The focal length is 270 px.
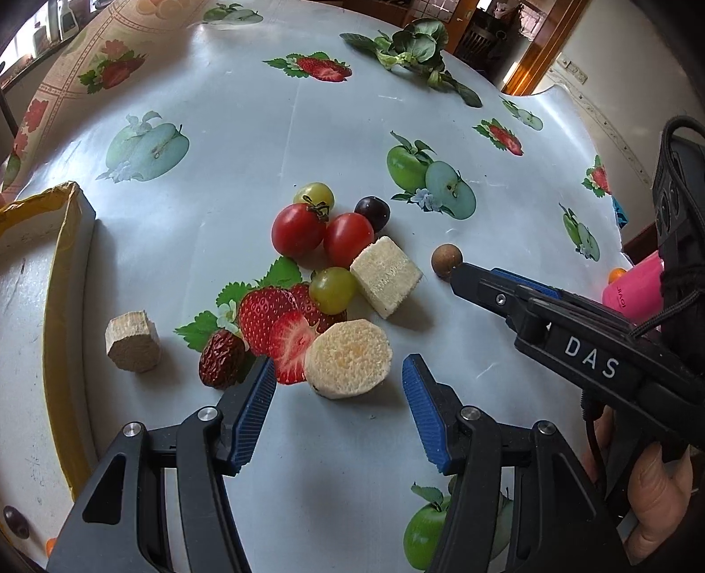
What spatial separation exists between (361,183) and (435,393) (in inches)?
6.28

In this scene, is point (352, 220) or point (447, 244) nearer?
point (352, 220)

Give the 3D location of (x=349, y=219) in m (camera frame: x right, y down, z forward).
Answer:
(-0.001, -0.038, 0.152)

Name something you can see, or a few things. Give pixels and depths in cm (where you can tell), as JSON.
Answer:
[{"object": "red date", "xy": [221, 359], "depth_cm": 11.2}, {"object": "dark fruit", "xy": [14, 521]}, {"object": "dark grape", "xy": [372, 212], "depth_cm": 16.6}, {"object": "brown round fruit", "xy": [447, 260], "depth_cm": 17.2}, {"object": "yellow-rimmed tray", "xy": [59, 282]}, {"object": "pink bottle", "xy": [637, 291]}]

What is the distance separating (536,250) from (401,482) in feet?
0.771

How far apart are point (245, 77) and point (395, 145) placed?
16.2 centimetres

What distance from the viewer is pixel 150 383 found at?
110 millimetres

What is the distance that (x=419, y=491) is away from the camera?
0.117m

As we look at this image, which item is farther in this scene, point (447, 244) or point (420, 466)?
point (447, 244)

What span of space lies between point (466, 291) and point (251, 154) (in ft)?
0.575

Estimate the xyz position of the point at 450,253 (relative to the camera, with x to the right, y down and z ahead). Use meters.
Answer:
(0.065, -0.022, 0.172)

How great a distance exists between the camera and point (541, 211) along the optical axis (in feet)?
0.844

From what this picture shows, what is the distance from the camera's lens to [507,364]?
0.544ft

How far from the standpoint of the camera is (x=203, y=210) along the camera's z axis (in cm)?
15.8

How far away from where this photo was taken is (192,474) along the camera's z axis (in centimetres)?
4.8

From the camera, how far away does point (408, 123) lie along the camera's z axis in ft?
0.771

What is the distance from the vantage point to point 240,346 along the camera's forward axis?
0.122 metres

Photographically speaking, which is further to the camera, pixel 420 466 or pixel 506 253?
pixel 506 253
